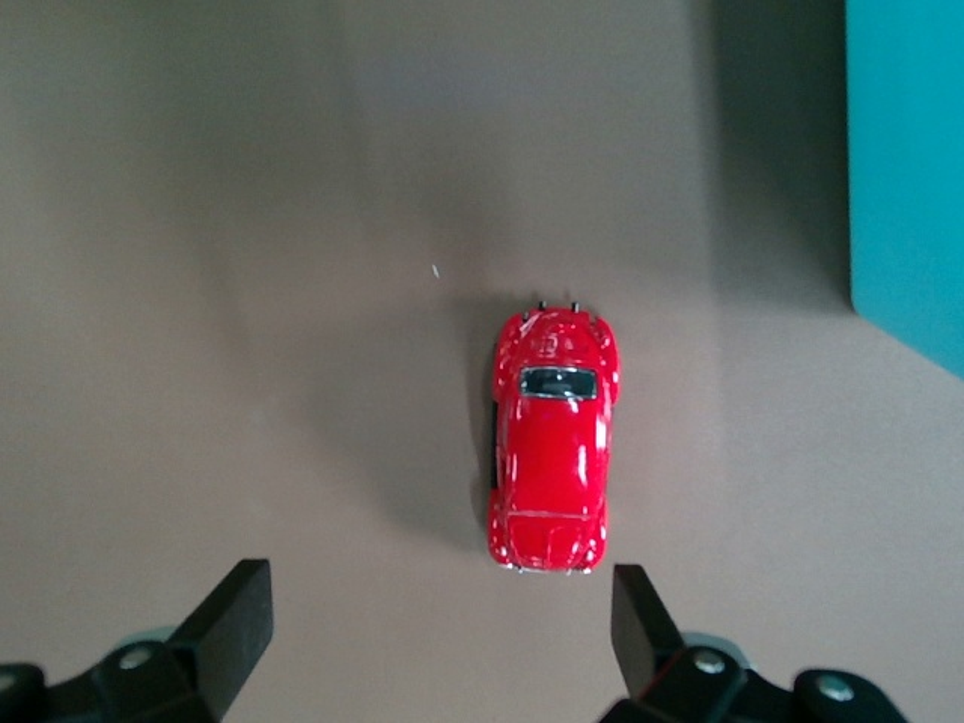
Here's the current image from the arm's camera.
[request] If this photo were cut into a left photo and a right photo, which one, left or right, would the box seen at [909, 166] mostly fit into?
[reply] right
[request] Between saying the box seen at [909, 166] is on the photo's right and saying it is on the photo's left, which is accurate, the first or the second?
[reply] the first
